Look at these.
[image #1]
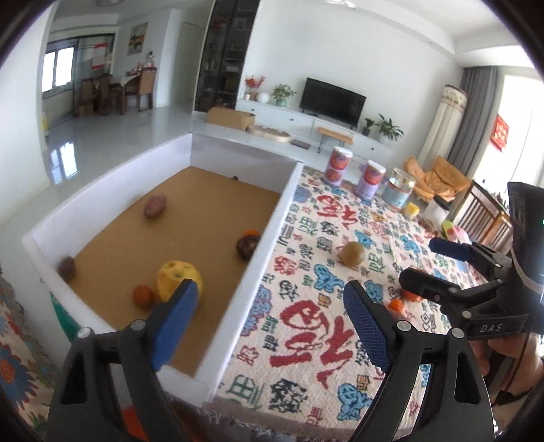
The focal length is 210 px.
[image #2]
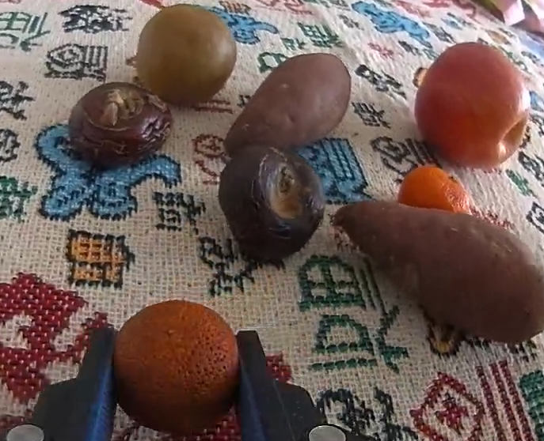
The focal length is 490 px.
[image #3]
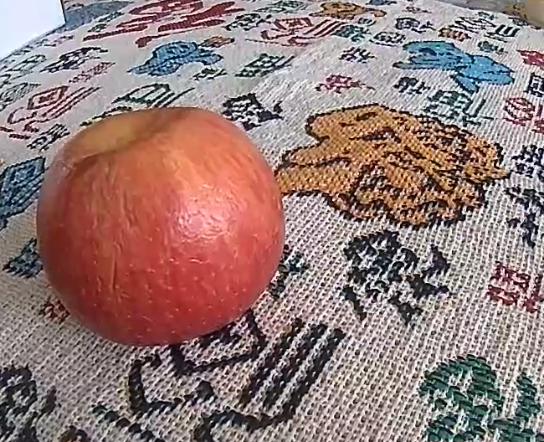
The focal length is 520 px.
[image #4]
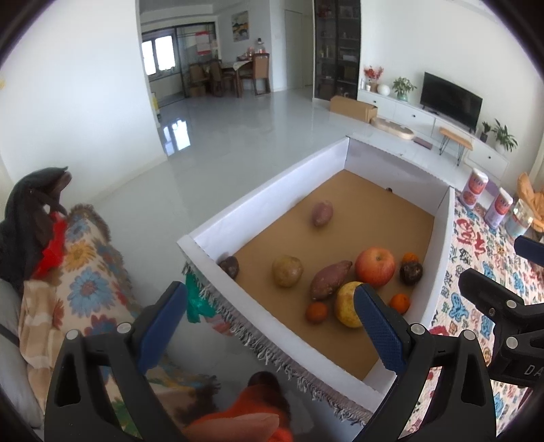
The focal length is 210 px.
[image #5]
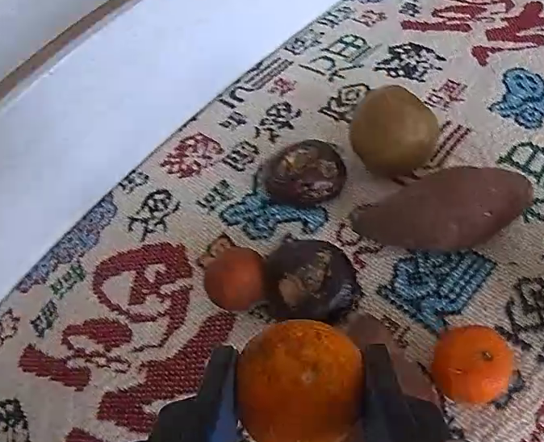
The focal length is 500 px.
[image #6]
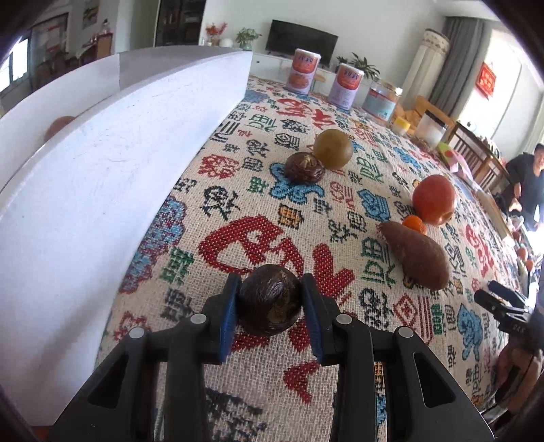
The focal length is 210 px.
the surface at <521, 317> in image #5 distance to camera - 202 mm
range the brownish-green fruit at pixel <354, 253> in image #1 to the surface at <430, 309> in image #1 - 232 mm
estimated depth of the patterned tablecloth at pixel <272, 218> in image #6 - 173 mm
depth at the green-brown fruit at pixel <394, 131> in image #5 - 244 mm
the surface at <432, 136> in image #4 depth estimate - 1946 mm
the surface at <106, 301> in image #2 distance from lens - 147 mm
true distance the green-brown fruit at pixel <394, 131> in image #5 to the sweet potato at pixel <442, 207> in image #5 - 52 mm
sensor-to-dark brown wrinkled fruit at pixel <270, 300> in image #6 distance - 100 mm
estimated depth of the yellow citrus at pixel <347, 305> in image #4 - 243 mm
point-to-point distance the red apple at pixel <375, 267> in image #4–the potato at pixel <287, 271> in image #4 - 130 mm
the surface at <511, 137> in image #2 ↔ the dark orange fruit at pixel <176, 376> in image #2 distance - 222 mm
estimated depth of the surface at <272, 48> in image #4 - 3067 mm
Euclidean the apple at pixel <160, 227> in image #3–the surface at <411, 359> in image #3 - 74 mm
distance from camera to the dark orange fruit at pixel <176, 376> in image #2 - 98 mm
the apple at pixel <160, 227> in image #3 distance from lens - 111 mm
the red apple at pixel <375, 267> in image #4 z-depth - 276 mm
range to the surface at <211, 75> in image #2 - 215 mm
